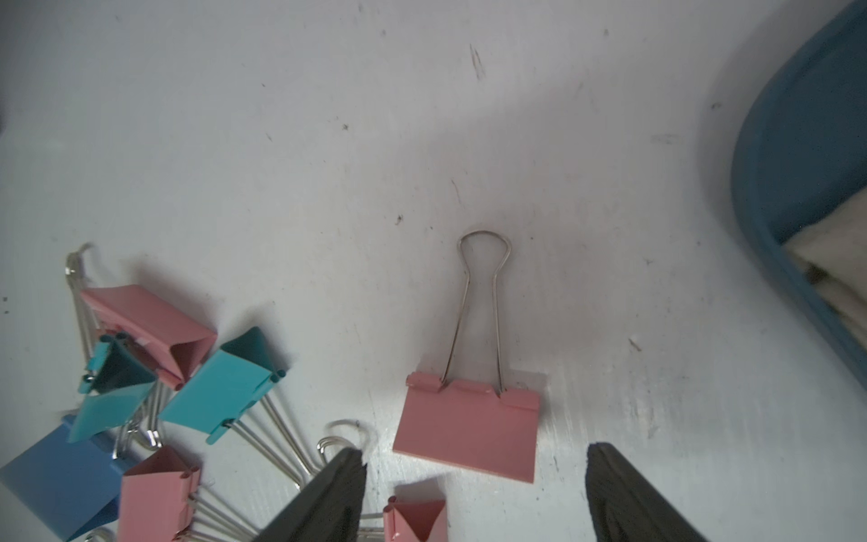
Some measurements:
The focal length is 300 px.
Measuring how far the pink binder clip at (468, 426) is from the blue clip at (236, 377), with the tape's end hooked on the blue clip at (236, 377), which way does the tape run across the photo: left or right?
Right
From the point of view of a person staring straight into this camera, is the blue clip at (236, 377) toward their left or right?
Right
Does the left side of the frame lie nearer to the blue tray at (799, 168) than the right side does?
No
